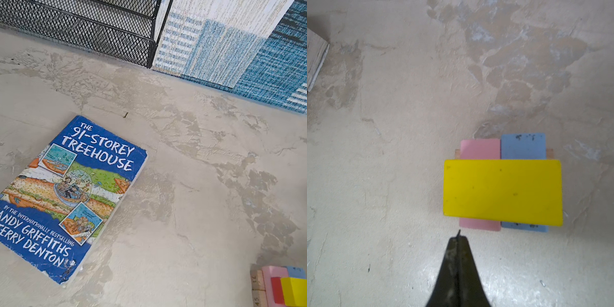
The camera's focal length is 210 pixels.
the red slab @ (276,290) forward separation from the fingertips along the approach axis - 12.6 cm
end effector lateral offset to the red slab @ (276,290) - 18.6 cm to the right
